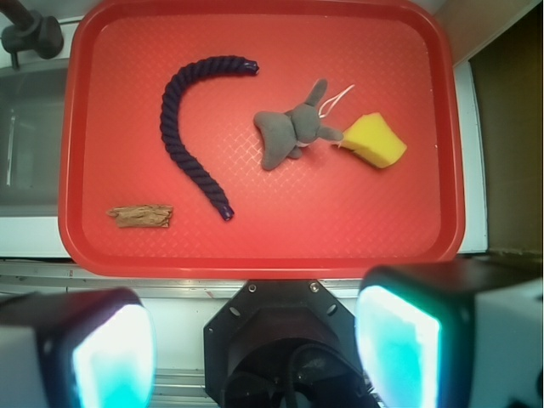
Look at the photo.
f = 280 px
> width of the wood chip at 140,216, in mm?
About 21 millimetres.
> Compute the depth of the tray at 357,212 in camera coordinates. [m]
About 0.281 metres.
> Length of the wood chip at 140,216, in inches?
About 2.4 inches.
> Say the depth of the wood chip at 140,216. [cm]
About 26.4 centimetres.
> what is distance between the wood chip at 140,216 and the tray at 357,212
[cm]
About 21.2 centimetres.
